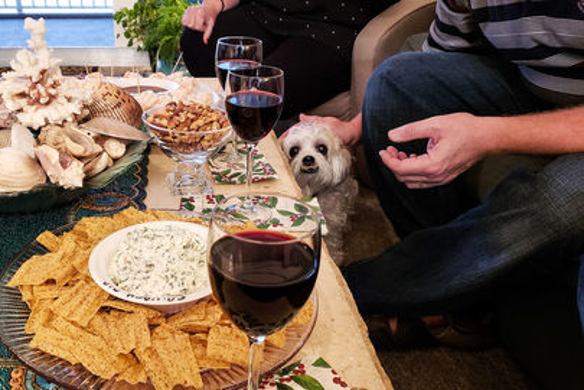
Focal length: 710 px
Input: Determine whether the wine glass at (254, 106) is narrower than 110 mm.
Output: Yes.
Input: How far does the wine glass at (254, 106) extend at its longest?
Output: About 161 mm.
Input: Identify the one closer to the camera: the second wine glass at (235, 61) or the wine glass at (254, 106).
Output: The wine glass.
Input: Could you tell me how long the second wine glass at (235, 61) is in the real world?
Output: About 208 mm.
